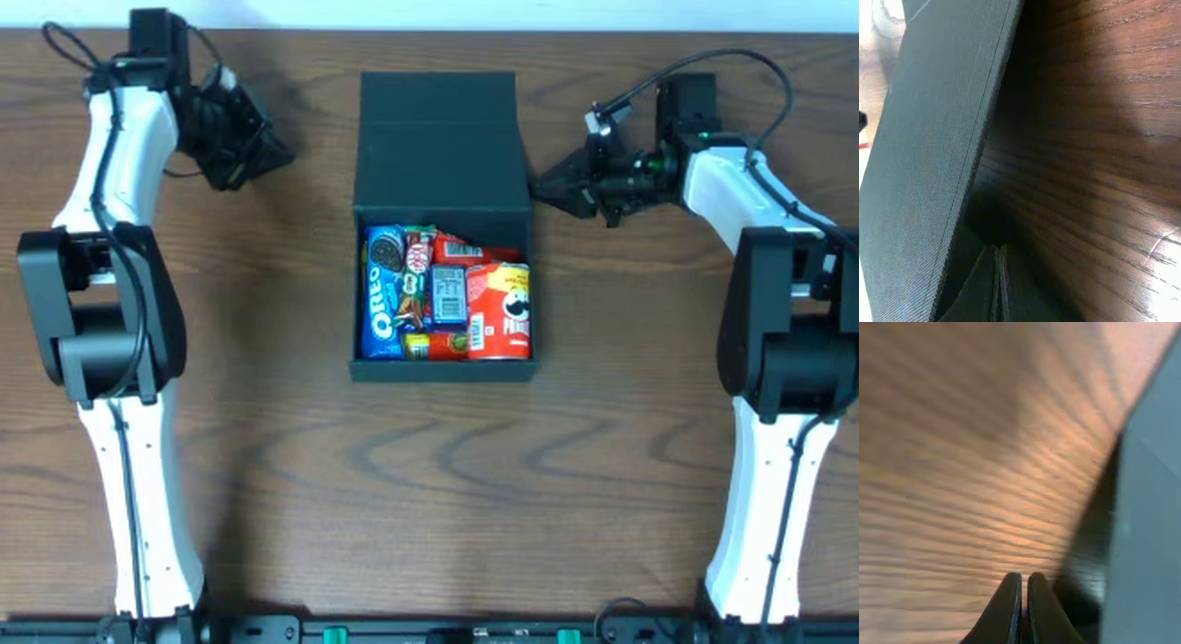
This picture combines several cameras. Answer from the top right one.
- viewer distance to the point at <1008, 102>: 142mm
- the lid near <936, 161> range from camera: 105mm
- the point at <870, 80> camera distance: 512mm
